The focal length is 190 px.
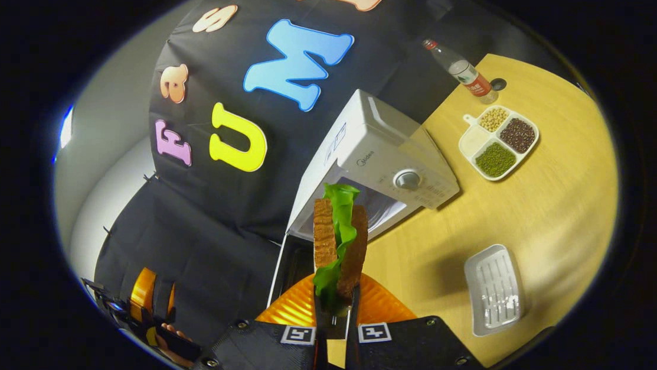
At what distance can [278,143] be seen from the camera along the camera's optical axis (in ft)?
2.24

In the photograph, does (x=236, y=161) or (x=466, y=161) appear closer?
(x=466, y=161)

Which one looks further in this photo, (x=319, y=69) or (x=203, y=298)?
(x=203, y=298)

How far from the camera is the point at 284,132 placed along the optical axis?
0.65 metres

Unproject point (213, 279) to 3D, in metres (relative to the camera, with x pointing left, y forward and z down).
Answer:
(0.865, 1.047, 0.776)

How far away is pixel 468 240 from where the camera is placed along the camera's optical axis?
25.3 cm

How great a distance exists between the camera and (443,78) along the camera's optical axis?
0.40 metres

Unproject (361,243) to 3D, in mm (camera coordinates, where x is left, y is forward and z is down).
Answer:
(-21, 116, 43)

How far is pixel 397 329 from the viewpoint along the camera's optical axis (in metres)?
0.05

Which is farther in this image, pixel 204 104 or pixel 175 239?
pixel 175 239

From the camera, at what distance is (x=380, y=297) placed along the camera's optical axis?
0.298 ft

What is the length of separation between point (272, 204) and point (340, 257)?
85.4 centimetres

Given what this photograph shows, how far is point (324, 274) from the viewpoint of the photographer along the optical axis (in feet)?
0.34

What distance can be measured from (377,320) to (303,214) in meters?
0.40

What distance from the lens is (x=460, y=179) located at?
0.33 metres

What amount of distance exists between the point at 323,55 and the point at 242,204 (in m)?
0.87

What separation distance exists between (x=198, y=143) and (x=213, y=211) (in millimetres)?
511

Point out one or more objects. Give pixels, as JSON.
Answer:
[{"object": "light wooden table", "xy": [544, 214]}]
